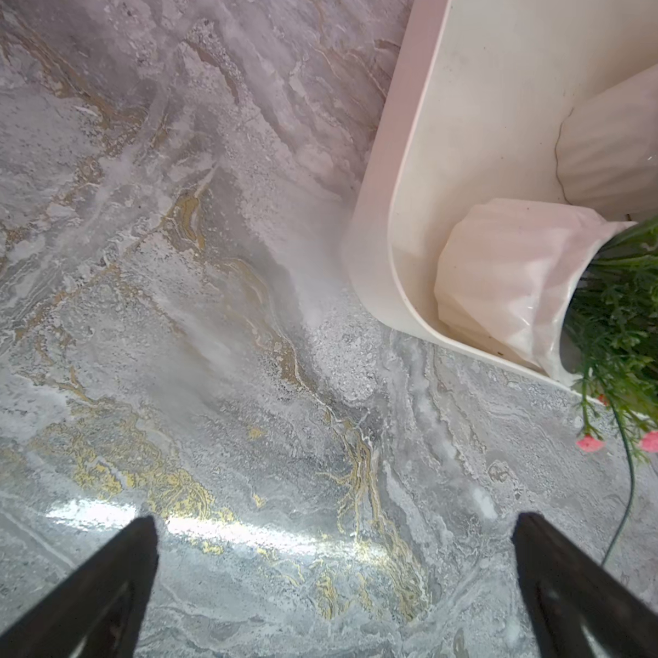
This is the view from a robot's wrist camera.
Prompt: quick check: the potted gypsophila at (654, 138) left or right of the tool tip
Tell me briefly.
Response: Right for the potted gypsophila at (654, 138).

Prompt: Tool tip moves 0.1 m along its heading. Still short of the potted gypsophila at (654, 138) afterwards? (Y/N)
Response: Y

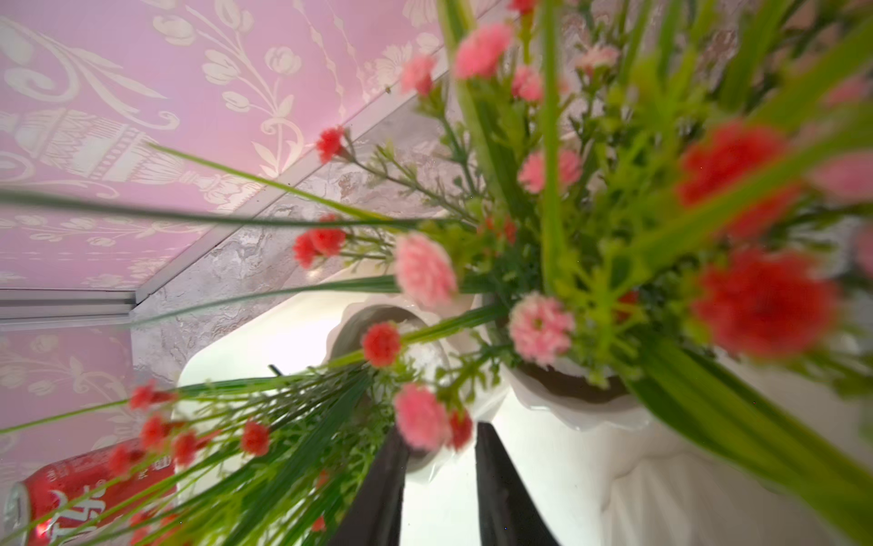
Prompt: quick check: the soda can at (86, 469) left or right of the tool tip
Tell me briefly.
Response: Left for the soda can at (86, 469).

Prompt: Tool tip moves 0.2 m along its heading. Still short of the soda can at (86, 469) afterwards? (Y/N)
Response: N

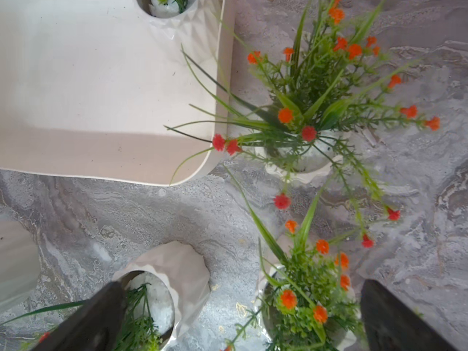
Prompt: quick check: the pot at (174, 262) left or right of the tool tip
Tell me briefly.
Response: Left for the pot at (174, 262).

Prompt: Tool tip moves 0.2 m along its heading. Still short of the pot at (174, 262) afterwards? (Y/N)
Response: N

